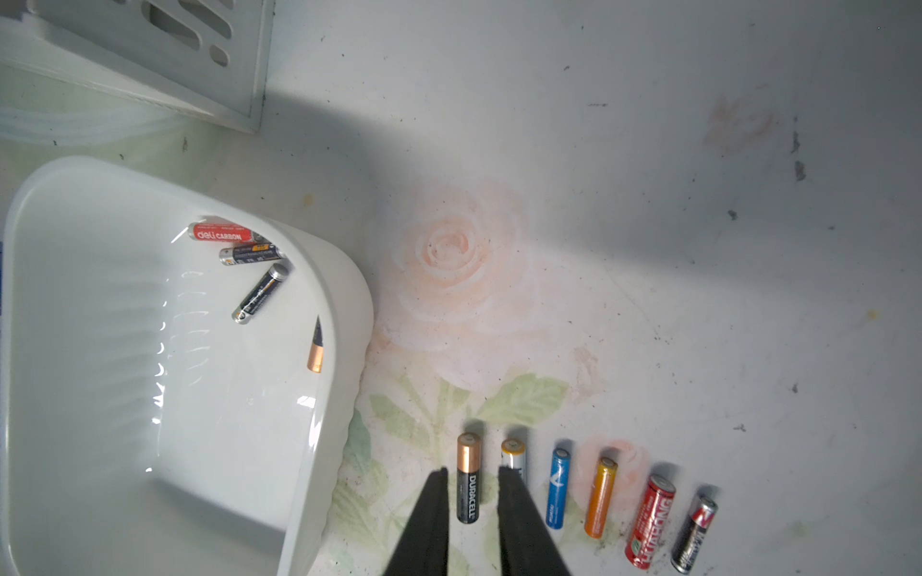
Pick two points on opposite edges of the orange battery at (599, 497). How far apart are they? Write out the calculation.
Actual size ≈ 4.6 cm
Edges: (592, 537), (608, 458)
Size in the image = √((608 - 592)² + (537 - 458)²) = 81 px
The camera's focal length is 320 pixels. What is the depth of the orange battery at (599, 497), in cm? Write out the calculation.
Depth = focal length · actual size / size in the image = 320 · 4.6 / 81 = 18.2 cm
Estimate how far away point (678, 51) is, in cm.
15.5
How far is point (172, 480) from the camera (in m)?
0.23
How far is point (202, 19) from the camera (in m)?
0.15
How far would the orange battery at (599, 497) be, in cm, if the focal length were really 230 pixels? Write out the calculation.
Depth = focal length · actual size / size in the image = 230 · 4.6 / 81 = 13.1 cm
